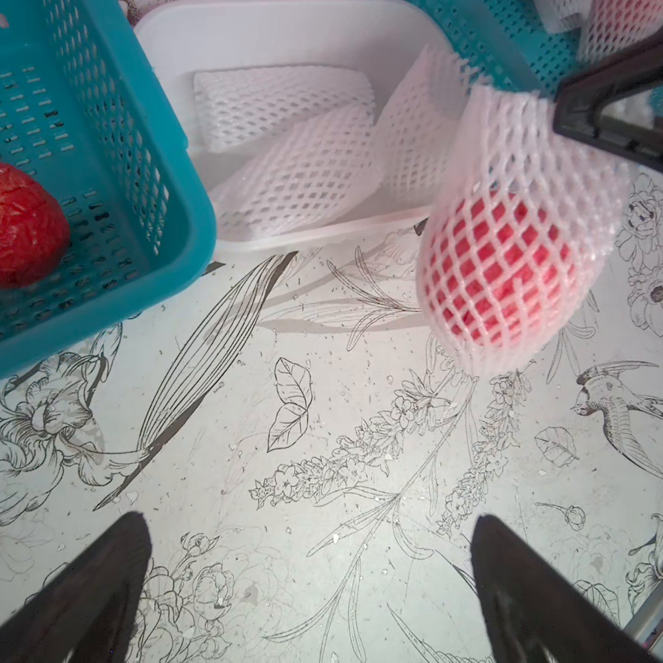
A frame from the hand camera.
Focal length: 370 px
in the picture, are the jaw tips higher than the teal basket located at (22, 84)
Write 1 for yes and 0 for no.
0.
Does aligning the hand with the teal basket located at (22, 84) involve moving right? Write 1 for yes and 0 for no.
0
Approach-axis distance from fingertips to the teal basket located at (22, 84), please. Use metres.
Approx. 0.253 m.
